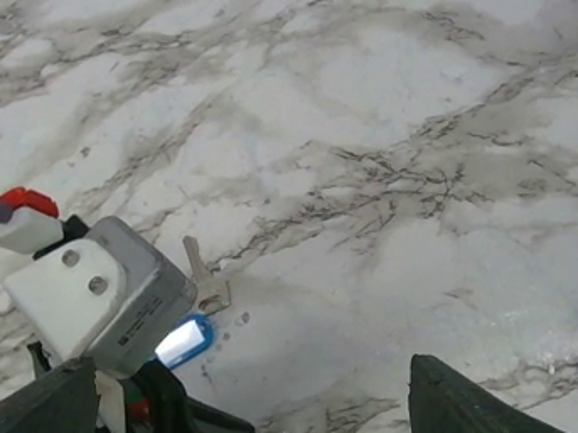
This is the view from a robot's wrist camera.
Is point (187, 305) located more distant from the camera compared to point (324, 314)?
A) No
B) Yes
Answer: A)
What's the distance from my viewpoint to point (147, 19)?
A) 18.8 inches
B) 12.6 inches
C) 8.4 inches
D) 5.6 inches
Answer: A)
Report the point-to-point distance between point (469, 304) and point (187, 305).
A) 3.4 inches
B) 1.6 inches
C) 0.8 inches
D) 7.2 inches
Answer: D)
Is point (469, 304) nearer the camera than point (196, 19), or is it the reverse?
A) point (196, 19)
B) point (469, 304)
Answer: B)
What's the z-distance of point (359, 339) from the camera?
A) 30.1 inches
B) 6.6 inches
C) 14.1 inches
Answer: C)
